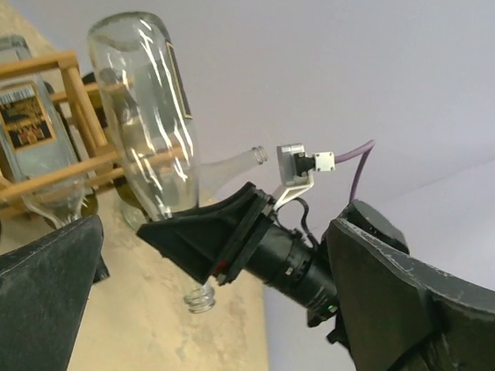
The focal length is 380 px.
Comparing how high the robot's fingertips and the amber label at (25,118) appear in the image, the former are lower.
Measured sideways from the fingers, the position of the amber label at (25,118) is 22.2 centimetres to the left.
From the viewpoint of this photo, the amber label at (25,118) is 41.4 centimetres away.
